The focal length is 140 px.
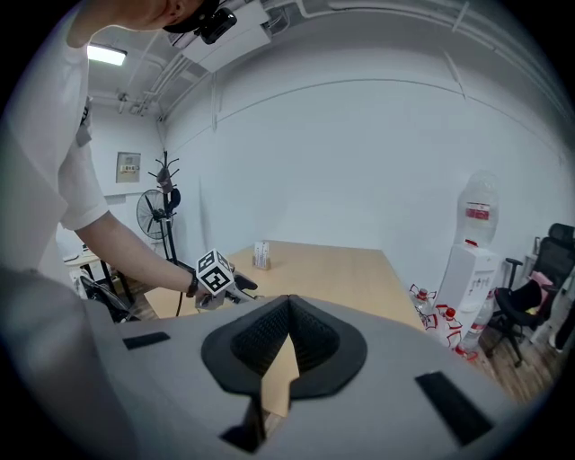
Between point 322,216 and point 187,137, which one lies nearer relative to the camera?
point 322,216

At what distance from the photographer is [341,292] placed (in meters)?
0.479

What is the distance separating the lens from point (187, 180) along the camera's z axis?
1.705 m

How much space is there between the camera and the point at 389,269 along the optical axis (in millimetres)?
606

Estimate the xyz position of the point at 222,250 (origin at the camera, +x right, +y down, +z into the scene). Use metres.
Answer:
(-0.830, 0.282, 1.591)

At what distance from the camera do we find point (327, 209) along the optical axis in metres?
1.014

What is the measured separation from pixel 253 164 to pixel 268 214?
496mm

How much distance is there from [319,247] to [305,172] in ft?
1.957

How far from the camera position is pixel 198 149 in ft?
4.973

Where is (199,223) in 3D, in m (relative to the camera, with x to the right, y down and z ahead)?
(-1.267, -0.063, 1.719)

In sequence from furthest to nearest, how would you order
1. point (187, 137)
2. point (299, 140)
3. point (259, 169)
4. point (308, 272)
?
point (187, 137) → point (259, 169) → point (299, 140) → point (308, 272)

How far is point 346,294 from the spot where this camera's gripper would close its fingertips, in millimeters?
468

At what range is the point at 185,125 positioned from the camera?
5.236ft

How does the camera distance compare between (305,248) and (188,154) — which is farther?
(188,154)

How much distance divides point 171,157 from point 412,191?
3410 mm

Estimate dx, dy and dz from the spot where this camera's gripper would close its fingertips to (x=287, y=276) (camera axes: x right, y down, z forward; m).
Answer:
(0.003, 0.179, 0.521)

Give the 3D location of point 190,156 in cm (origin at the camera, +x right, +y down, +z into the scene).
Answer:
(-145.7, -104.9, 161.4)

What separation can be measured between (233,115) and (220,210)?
111.1cm

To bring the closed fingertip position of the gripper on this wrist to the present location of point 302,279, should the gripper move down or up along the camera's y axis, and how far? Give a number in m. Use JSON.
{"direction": "down", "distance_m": 0.184}

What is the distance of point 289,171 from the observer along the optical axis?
1.077 m

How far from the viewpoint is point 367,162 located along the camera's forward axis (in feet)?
2.740

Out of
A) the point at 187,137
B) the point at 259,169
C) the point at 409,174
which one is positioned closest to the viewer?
the point at 409,174

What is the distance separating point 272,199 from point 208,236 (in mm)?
1105

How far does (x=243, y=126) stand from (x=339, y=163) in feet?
3.432

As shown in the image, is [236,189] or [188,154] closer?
[236,189]

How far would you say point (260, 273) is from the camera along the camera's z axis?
65.6cm

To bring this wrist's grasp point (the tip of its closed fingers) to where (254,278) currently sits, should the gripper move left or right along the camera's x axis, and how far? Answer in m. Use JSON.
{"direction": "left", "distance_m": 0.152}
